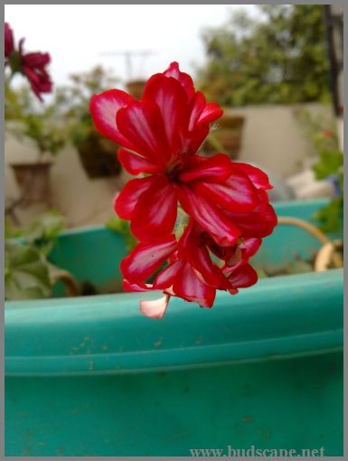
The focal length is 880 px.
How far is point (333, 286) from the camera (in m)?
0.409
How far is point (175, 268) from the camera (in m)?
0.314
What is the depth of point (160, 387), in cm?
42.5
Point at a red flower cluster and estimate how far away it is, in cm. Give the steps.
Location: (187, 185)
Edge pixels: (149, 79), (212, 303)
Span in pixels = √((212 - 149)² + (303 - 79)²) = 233 px
Real span ≈ 8.1 cm
Depth = focal length × real span / span in pixels = 880 × 8.1 / 233 = 30.6 cm
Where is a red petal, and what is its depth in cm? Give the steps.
Location: (169, 107)
Edge pixels: (160, 74), (181, 147)
Span in pixels = √((181 - 160)² + (147 - 74)²) = 76 px
Real span ≈ 2.6 cm
Depth = focal length × real span / span in pixels = 880 × 2.6 / 76 = 30.1 cm
